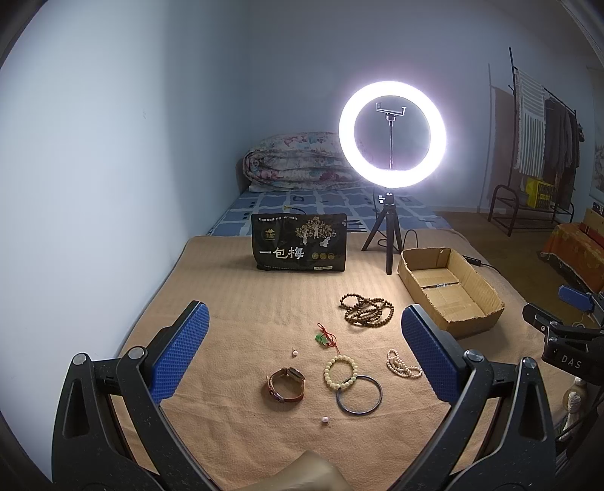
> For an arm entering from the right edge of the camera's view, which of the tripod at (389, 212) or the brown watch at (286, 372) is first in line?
the tripod
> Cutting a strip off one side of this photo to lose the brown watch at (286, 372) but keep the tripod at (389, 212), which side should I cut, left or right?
left
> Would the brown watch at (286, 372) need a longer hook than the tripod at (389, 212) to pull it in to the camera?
no
